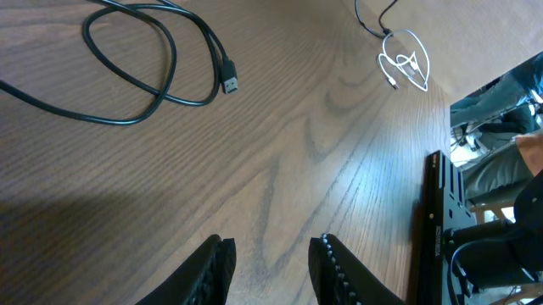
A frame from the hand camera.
<question>The plug located at (x=229, y=75): left or right of the hand?</question>
<answer>left</answer>
<question>How far does the hand need to go straight ahead to be even with the plug located at (x=229, y=75)? (Unit: cm)</question>
<answer>20.4</answer>
<question>The plug located at (x=229, y=75): how far above or below the gripper axis, as the wrist camera sees it? (Unit: cm) Use signs: + is down.</question>
<answer>-2.1</answer>
